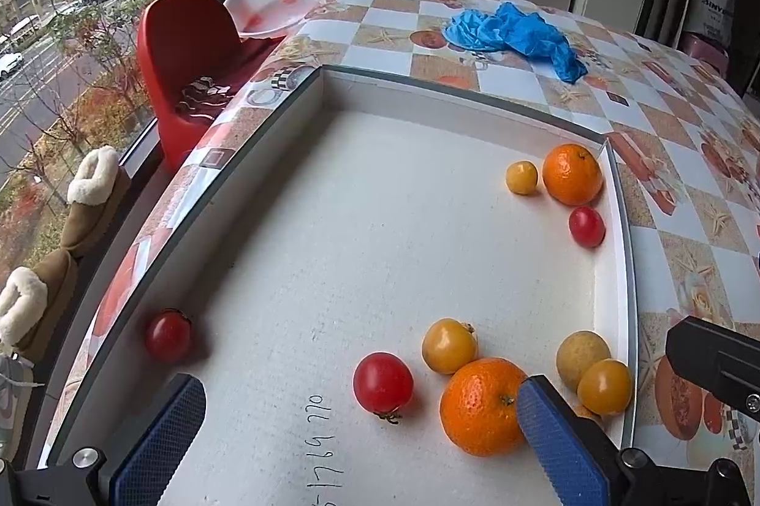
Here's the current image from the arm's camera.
(1) In image terms, which way, right or left, should the gripper shift to go from the lone tomato at column 167, row 335 over to the small yellow fruit at column 449, row 345?
Options: right | left
Solution: right
(2) To guard the lone tomato at column 167, row 335 against a sideways collision with the red tomato at column 383, row 382, on which side of the lone tomato at column 167, row 335 should a bumper go, left or right?
Options: right | left
Solution: right
